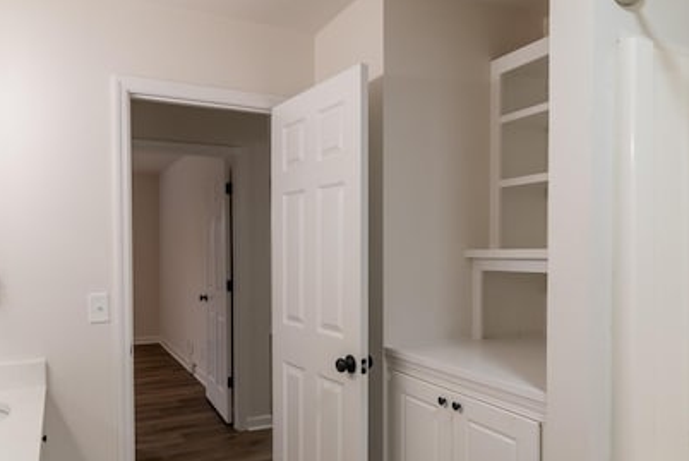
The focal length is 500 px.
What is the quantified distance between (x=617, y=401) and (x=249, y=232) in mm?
2888

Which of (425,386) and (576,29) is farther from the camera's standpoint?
(425,386)

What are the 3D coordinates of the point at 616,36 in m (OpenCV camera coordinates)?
(0.65, -0.46, 1.33)

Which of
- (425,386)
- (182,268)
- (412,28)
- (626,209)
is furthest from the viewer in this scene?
(182,268)

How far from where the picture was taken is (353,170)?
1918mm

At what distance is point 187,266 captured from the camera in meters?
5.37

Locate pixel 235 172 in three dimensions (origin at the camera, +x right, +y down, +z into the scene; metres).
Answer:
(-0.84, -0.43, 3.79)

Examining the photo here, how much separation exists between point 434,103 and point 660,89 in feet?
3.23

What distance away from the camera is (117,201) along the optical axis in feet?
6.83

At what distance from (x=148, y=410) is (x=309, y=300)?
2.69 metres

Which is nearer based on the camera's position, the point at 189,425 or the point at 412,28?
the point at 412,28

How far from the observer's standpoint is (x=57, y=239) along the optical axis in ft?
6.49

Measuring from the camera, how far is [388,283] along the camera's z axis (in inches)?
81.8

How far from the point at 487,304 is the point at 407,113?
0.91 m

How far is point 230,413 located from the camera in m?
3.72

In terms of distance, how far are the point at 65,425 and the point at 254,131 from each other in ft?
7.89

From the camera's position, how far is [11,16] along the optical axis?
6.37 ft

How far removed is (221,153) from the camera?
3756mm

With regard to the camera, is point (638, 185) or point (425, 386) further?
point (425, 386)

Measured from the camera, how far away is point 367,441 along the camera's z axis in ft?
6.36

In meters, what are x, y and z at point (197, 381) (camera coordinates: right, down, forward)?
(-1.51, 1.55, 4.94)

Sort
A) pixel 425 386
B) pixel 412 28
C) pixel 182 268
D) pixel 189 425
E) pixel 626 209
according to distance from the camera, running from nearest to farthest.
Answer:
pixel 626 209 → pixel 425 386 → pixel 412 28 → pixel 189 425 → pixel 182 268

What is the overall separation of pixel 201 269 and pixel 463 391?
11.9 ft
